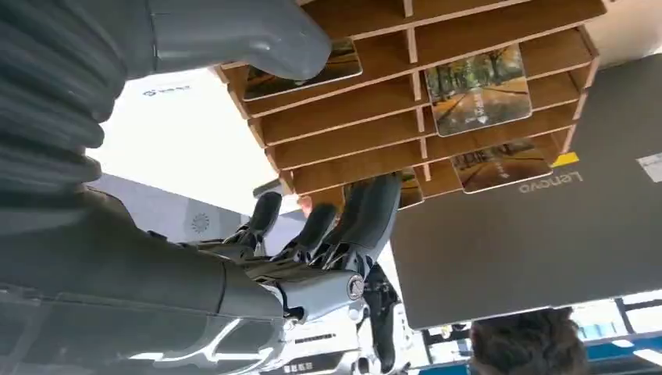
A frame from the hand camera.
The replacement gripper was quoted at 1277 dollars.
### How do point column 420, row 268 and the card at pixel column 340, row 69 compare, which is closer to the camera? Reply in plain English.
It looks like the card at pixel column 340, row 69 is nearer.

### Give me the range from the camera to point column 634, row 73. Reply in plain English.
38.6 cm.

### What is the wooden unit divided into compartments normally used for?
Storing and sorting items

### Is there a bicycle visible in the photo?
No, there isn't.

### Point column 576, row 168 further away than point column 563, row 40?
yes

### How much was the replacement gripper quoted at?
The replacement gripper was quoted at 1277 dollars.

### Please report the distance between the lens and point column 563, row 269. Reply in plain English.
Close to 30.8 cm.

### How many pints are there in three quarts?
There are six pints in three quarts.

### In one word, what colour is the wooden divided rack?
Brown

